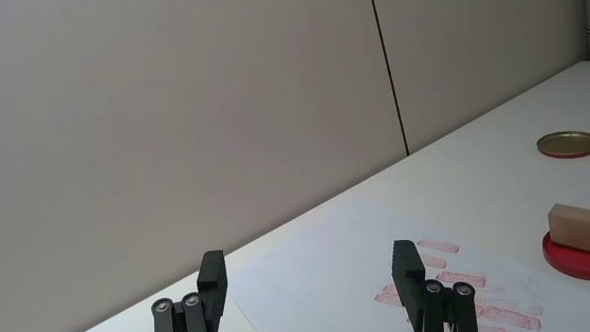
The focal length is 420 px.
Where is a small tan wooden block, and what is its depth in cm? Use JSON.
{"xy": [583, 228], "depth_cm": 33.0}
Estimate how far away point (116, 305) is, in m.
0.45
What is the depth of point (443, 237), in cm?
42.2
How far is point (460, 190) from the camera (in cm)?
49.2
